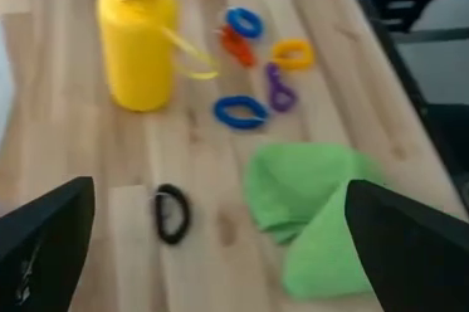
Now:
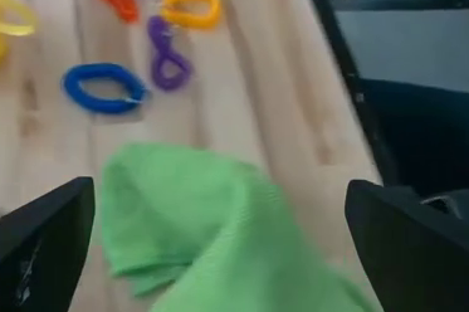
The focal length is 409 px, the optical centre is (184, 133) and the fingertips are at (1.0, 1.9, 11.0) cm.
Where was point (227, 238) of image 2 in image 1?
[335, 204]
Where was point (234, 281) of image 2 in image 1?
[340, 234]
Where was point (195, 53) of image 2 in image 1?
[298, 86]
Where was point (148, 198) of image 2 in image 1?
[281, 179]
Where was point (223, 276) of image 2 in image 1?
[331, 230]
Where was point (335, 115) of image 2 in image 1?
[405, 124]
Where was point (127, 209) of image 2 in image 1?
[266, 187]
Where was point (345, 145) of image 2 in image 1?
[415, 146]
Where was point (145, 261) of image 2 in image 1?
[281, 220]
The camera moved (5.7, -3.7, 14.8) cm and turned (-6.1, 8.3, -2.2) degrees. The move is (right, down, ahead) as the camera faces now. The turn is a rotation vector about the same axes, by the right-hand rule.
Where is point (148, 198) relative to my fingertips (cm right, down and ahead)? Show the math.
Match in image 1: (281, 179)
Lens distortion: small
With the camera's turn undone = (281, 179) rotated by (6.1, -8.3, 2.2) degrees = (219, 137)
Disparity in x = 219 - 148 = 71 px
Pixels from centre = 219 - 184 = 35 px
Depth = (focal length * move right - pixels from centre * move ahead) / disparity = (409 * 5.7 - 35 * 14.8) / 71 = (2331.3 - 518) / 71 = 1813.3 / 71 = 25.5 cm
Right of the camera = (x - centre x) * depth / focal length = (148 - 184) * 25.5 / 409 = -2.2 cm
Down from the camera = (y - centre y) * depth / focal length = (198 - 133) * 25.5 / 409 = 4.1 cm
From the fingertips = (right, down, depth) - fingertips = (-2.2, 4.1, 25.5) - (1.0, 1.9, 11.0) = (-3.2, 2.2, 14.5) cm
Between the fingers? no
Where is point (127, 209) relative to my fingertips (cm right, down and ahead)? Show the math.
Match in image 1: (266, 187)
Lens distortion: small
With the camera's turn undone = (266, 187) rotated by (6.1, -8.3, 2.2) degrees = (204, 144)
Disparity in x = 204 - 127 = 77 px
Pixels from centre = 204 - 184 = 20 px
Depth = (focal length * move right - pixels from centre * move ahead) / disparity = (409 * 5.7 - 20 * 14.8) / 77 = (2331.3 - 296) / 77 = 2035.3 / 77 = 26.4 cm
Right of the camera = (x - centre x) * depth / focal length = (127 - 184) * 26.4 / 409 = -3.7 cm
Down from the camera = (y - centre y) * depth / focal length = (209 - 133) * 26.4 / 409 = 4.9 cm
From the fingertips = (right, down, depth) - fingertips = (-3.7, 4.9, 26.4) - (1.0, 1.9, 11.0) = (-4.7, 3.0, 15.4) cm
Between the fingers? no
